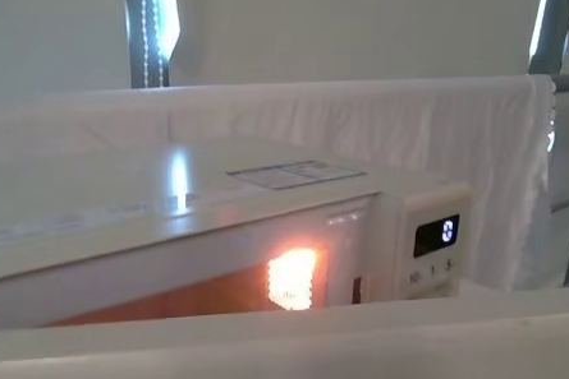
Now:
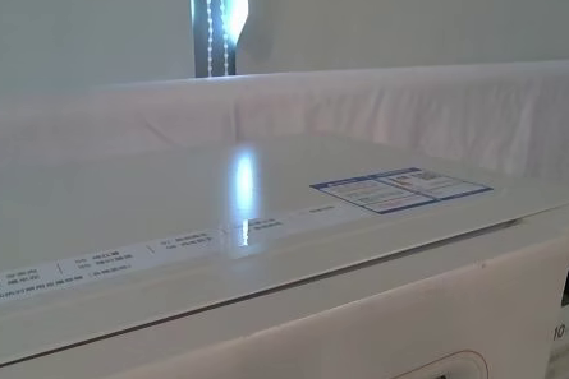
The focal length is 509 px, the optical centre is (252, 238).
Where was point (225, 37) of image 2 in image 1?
[160, 53]
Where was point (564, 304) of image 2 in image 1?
[416, 255]
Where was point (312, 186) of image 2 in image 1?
[228, 174]
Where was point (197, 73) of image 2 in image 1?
[133, 84]
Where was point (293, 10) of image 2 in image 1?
[220, 30]
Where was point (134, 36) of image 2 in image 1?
[74, 51]
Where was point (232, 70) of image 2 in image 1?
[165, 83]
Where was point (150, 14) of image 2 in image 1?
[88, 32]
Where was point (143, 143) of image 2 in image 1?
[86, 146]
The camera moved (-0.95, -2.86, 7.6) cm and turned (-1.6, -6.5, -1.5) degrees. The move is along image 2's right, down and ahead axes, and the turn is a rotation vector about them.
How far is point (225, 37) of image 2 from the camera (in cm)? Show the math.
Same point in image 1: (160, 53)
Lens distortion: small
Without the rotation = (160, 53) rotated by (1.6, 6.5, 1.5) degrees = (223, 38)
Parallax in x = 223 − 225 = -2 px, too small to triangulate
Depth ≈ 73.5 cm
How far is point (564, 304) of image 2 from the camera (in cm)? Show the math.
Same point in image 1: (416, 255)
Lens distortion: small
Without the rotation = (416, 255) rotated by (1.6, 6.5, 1.5) degrees = (482, 246)
Parallax in x = 482 − 564 = -82 px
Pixels from centre = 482 − 252 = 230 px
Depth = (focal length × move right − pixels from centre × move ahead) / parallax = (509 × (-0.95) − 230 × 7.6) / (-82) = (-483.55 − 1748) / (-82) = -2231.55 / (-82) = 27.2 cm
